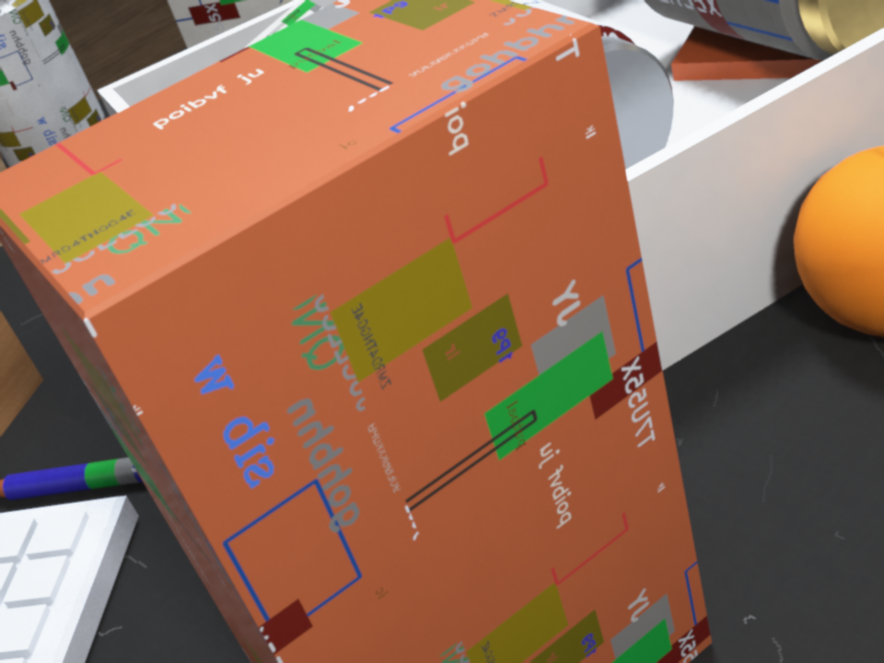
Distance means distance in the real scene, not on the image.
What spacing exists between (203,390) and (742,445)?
0.213 meters

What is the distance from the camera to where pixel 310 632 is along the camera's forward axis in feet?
0.669

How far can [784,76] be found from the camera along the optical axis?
1.640 ft

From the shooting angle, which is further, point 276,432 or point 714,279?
point 714,279

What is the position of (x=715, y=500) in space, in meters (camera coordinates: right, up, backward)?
(0.079, -0.049, -0.326)

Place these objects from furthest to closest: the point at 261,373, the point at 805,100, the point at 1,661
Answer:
the point at 805,100
the point at 1,661
the point at 261,373

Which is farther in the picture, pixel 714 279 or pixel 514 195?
pixel 714 279

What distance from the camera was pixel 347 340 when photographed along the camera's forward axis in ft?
0.600

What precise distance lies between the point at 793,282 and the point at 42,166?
0.270m

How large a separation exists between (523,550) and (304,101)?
10.1 centimetres

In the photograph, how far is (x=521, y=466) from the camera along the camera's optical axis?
0.720 ft

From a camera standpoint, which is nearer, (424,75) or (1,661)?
(424,75)

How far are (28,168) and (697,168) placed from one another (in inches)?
8.24

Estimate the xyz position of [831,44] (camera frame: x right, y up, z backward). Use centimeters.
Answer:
(15.2, 11.2, -43.8)

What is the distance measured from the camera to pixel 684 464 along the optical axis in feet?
1.115

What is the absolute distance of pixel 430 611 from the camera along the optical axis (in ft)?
0.725

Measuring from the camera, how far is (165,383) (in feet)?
0.546

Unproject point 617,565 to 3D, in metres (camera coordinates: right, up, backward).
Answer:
(0.039, -0.053, -0.251)

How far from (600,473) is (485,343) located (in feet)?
0.166

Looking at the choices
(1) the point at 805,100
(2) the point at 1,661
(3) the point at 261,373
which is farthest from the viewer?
(1) the point at 805,100

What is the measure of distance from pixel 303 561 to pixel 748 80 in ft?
1.257

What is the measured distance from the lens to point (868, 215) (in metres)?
0.328

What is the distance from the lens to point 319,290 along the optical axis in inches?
6.92
